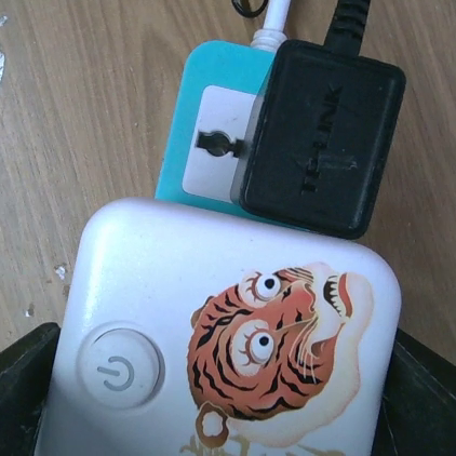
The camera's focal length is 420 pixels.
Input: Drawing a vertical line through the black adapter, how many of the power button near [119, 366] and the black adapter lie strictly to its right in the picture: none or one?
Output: none
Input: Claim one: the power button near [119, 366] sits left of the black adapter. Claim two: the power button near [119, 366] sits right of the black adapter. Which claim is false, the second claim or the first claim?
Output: the second claim
